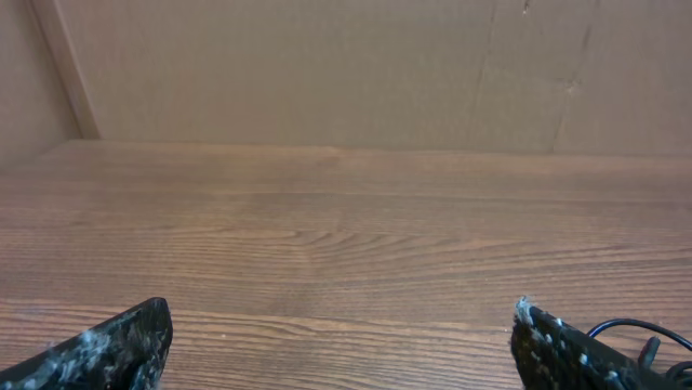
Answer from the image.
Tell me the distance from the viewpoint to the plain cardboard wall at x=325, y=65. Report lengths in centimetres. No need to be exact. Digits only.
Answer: 56
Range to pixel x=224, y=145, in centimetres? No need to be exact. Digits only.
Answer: 63
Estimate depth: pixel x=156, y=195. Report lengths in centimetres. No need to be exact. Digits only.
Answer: 48
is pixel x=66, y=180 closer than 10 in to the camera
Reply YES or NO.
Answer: NO
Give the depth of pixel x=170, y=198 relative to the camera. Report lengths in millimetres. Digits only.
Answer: 469
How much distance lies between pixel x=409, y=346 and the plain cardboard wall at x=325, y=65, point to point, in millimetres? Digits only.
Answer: 438
